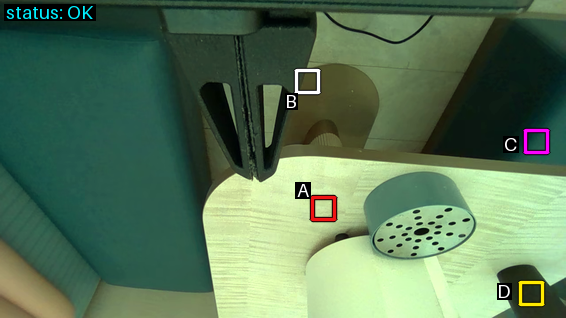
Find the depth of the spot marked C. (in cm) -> 70.6
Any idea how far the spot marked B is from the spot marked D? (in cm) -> 82.8
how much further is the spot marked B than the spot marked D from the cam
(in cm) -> 57.4
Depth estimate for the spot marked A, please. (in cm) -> 39.0
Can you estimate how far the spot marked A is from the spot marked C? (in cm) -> 67.2
